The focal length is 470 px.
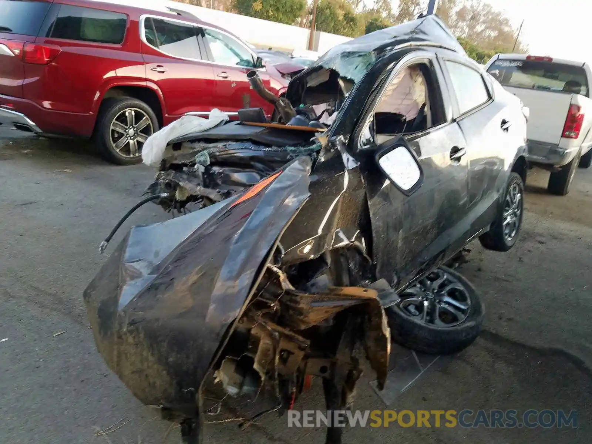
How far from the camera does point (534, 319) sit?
3686 mm

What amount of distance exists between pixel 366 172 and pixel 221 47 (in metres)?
5.65

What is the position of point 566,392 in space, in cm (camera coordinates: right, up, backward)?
(170, -107, -292)

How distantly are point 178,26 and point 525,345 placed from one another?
622cm

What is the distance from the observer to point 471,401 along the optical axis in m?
2.77

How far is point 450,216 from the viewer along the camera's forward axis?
3.28 meters

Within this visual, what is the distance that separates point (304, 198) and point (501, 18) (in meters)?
55.1

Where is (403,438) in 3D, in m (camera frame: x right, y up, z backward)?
(0.57, -1.15, -2.47)

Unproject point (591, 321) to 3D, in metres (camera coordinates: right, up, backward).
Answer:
(2.38, -0.80, -3.74)

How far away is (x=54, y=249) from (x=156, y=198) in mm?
1400

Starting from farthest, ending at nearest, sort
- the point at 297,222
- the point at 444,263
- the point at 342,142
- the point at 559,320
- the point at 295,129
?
1. the point at 444,263
2. the point at 559,320
3. the point at 295,129
4. the point at 342,142
5. the point at 297,222

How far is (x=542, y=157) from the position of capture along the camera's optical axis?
6.66m

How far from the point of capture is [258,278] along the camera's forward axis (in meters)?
1.74

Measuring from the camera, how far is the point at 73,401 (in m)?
2.48

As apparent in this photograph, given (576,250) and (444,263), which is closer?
(444,263)

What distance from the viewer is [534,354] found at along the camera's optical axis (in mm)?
3248

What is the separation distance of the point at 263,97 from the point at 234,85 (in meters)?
3.67

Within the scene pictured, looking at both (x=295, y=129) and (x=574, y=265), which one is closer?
(x=295, y=129)

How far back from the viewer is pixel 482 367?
308 cm

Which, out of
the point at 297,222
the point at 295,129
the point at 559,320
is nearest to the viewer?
the point at 297,222

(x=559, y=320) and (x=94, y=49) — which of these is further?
(x=94, y=49)

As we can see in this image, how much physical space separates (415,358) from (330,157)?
152 centimetres

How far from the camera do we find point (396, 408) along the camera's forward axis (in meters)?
2.67
